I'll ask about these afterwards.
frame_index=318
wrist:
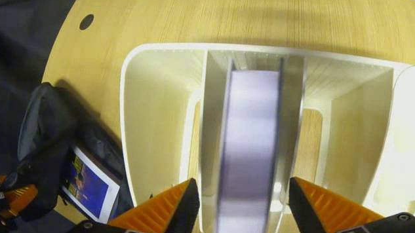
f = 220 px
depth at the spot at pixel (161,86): 10 inches
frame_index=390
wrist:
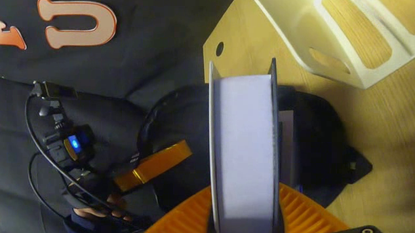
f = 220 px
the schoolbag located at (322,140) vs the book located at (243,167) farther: the schoolbag
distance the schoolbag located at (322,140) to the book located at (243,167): 8 inches
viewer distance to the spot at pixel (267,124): 4 inches
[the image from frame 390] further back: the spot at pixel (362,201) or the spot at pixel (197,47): the spot at pixel (197,47)
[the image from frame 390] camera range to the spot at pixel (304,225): 3 inches
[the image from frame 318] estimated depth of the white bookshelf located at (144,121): 9 inches
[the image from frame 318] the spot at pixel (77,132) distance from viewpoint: 15 inches
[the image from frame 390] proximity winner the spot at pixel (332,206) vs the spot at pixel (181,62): the spot at pixel (332,206)
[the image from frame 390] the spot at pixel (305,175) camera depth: 11 inches
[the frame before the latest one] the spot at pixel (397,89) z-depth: 5 inches
